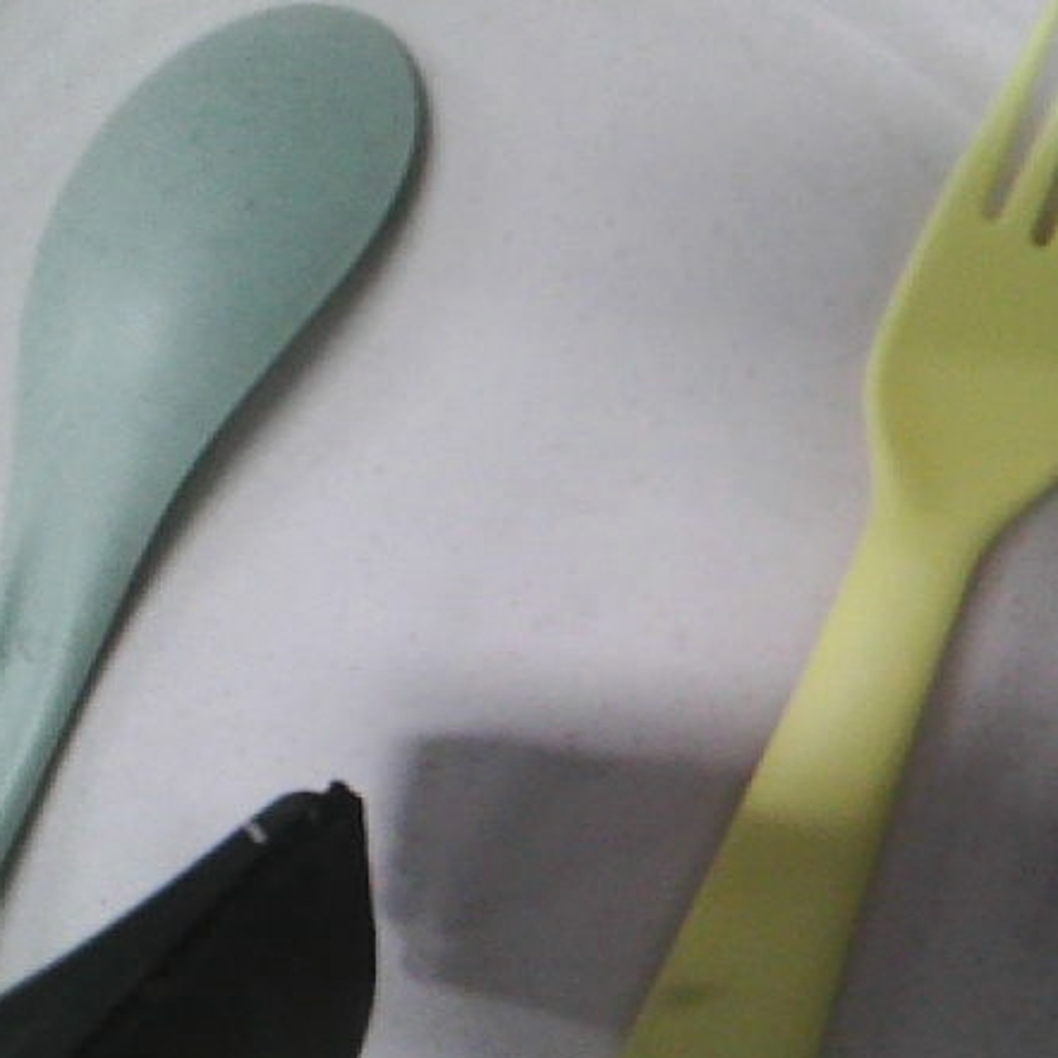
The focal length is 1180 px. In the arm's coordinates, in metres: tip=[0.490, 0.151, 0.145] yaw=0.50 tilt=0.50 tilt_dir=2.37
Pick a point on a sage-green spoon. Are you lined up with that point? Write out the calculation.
Sage-green spoon: pixel (226, 197)
Spot straight below the gripper: (747, 858)
Error right in the picture ≈ -0.052 m
Error up in the picture ≈ 0.071 m
Picture right, in the arm's axes = (cos(yaw), sin(yaw)) = (cos(0.50), sin(0.50)) = (0.878, 0.479)
Picture up, in the arm's axes = (-sin(yaw), cos(yaw)) = (-0.479, 0.878)
Move = error right × picture right + error up × picture up = -0.052 × (0.878, 0.479) + 0.071 × (-0.479, 0.878) = (-0.080, 0.037) m
Goal = tip + move = (0.490, 0.151) + (-0.080, 0.037) = (0.410, 0.188) m
Distance to move = √((-0.080)² + 0.037²) = 0.088 m
Lined up (within 0.02 m)? 0.088 ≥ 0.02, so no
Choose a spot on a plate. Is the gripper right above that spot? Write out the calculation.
Plate: pixel (503, 573)
Spot straight below the gripper: (747, 858)
Error right in the picture ≈ -0.028 m
Error up in the picture ≈ 0.031 m
Picture right, in the arm's axes = (cos(yaw), sin(yaw)) = (cos(0.50), sin(0.50)) = (0.878, 0.479)
Picture up, in the arm's axes = (-sin(yaw), cos(yaw)) = (-0.479, 0.878)
Move = error right × picture right + error up × picture up = -0.028 × (0.878, 0.479) + 0.031 × (-0.479, 0.878) = (-0.039, 0.014) m
Goal = tip + move = (0.490, 0.151) + (-0.039, 0.014) = (0.451, 0.165) m
Distance to move = √((-0.039)² + 0.014²) = 0.041 m
Lined up (within 0.02 m)? 0.041 ≥ 0.02, so no
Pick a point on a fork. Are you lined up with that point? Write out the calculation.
Fork: pixel (1018, 298)
Spot straight below the gripper: (747, 858)
Error right in the picture ≈ 0.031 m
Error up in the picture ≈ 0.058 m
Picture right, in the arm's axes = (cos(yaw), sin(yaw)) = (cos(0.50), sin(0.50)) = (0.878, 0.479)
Picture up, in the arm's axes = (-sin(yaw), cos(yaw)) = (-0.479, 0.878)
Move = error right × picture right + error up × picture up = 0.031 × (0.878, 0.479) + 0.058 × (-0.479, 0.878) = (-0.001, 0.066) m
Goal = tip + move = (0.490, 0.151) + (-0.001, 0.066) = (0.489, 0.217) m
Distance to move = √((-0.001)² + 0.066²) = 0.066 m
Lined up (within 0.02 m)? 0.066 ≥ 0.02, so no
